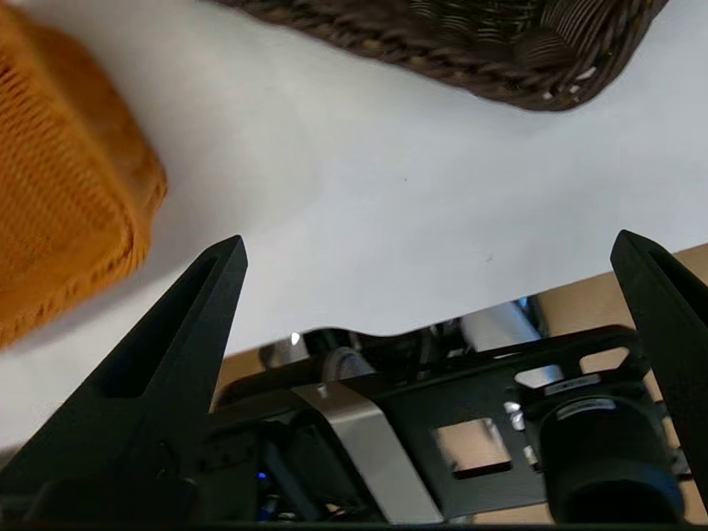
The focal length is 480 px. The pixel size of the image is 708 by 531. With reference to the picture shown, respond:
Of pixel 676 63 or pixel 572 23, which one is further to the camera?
pixel 676 63

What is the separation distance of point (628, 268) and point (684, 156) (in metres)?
0.260

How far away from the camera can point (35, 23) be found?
13.82 inches

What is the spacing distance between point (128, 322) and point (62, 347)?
8.9cm

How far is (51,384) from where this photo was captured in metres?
0.510

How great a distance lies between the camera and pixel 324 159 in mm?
364

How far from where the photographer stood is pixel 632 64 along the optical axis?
0.975 ft

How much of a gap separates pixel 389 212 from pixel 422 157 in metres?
0.048

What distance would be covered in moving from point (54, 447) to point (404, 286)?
1.074 feet

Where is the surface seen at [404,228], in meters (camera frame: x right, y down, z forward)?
(0.040, -0.028, 0.370)

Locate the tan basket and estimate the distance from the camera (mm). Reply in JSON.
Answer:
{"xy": [8, 176], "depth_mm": 422}

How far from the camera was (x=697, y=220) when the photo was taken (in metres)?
0.320

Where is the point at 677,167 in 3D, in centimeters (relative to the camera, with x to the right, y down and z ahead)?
(22.3, -6.7, 31.2)

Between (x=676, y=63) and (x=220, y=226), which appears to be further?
(x=220, y=226)

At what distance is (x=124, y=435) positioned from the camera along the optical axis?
73 millimetres

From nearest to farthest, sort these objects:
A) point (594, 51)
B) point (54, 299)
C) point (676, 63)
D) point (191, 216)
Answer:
point (594, 51) → point (676, 63) → point (54, 299) → point (191, 216)

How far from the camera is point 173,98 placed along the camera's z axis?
37.3 cm

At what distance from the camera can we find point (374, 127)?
34.8 centimetres
